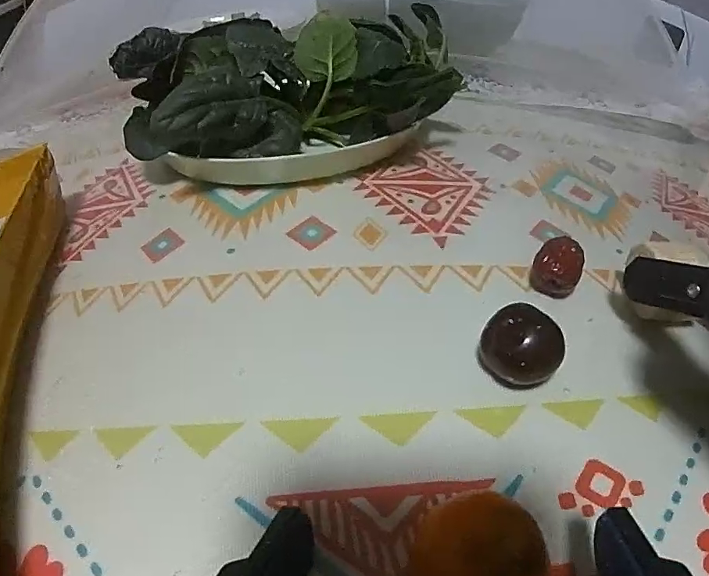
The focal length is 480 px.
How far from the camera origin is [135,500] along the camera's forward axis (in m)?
0.12

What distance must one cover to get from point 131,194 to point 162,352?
12.8 centimetres

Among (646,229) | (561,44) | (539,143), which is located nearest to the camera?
(646,229)

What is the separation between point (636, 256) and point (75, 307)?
233 millimetres

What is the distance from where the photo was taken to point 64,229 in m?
0.23

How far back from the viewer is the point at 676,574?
61mm

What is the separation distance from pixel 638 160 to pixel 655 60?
123 millimetres

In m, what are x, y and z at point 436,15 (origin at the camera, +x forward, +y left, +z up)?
(0.287, -0.044, 0.188)

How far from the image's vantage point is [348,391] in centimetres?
15.3

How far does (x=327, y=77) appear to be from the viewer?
9.45 inches

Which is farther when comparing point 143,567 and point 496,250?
point 496,250

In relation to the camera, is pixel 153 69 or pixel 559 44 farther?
pixel 559 44

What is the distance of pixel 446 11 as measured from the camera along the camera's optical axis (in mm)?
314

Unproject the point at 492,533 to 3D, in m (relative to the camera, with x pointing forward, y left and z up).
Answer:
(0.089, -0.028, -0.051)

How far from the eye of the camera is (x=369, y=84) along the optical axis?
232mm

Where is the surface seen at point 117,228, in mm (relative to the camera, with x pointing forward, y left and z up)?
(226, 123, 35)

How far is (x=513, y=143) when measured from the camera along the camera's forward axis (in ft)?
0.97

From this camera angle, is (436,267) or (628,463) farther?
(436,267)

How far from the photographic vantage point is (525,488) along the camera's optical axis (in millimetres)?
125

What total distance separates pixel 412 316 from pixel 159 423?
0.10 m

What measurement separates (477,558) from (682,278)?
0.392 ft

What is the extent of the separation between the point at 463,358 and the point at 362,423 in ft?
0.14

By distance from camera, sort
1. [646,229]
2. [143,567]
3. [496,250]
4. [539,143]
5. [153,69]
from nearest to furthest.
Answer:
[143,567], [496,250], [646,229], [153,69], [539,143]
